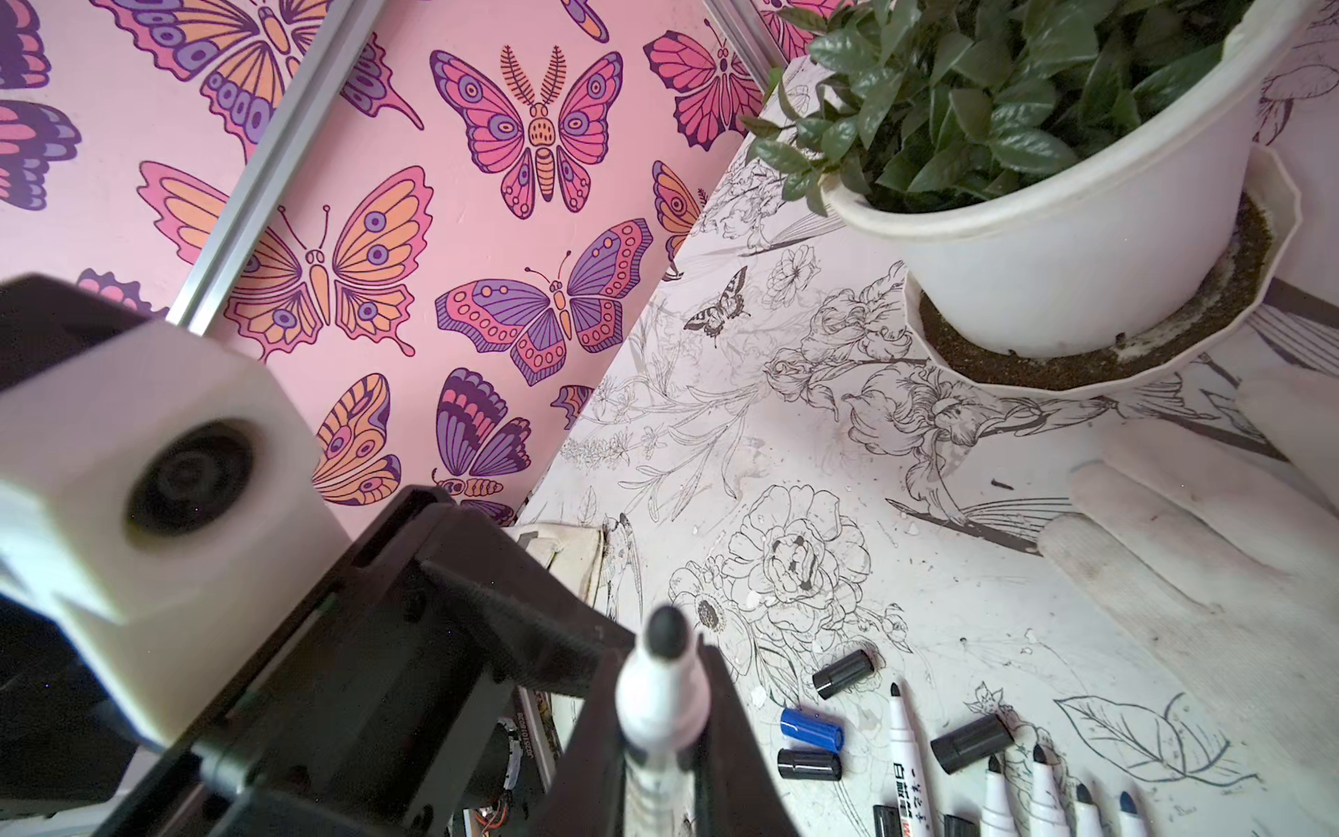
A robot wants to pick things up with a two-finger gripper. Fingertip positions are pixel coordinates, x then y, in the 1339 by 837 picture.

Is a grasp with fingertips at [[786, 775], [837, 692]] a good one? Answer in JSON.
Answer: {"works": false, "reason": "slips"}

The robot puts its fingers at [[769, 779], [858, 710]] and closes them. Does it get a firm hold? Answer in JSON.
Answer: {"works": true}

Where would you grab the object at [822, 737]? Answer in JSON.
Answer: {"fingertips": [[772, 734], [861, 766]]}

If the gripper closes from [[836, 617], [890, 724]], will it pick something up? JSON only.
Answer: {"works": false, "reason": "blocked"}

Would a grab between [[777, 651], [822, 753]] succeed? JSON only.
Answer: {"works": false, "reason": "misses"}

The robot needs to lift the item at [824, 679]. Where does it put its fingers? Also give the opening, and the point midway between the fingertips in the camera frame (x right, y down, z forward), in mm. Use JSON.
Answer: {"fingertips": [[832, 643], [863, 709]], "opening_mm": 35, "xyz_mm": [113, 146, 279]}

